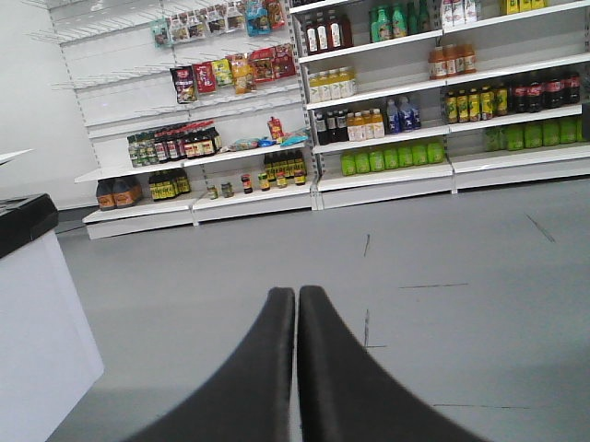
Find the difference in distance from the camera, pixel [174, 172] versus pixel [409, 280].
1.57 meters
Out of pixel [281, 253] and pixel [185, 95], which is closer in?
pixel [281, 253]
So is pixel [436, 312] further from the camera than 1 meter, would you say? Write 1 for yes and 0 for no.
1
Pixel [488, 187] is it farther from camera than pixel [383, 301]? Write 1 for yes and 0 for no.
1
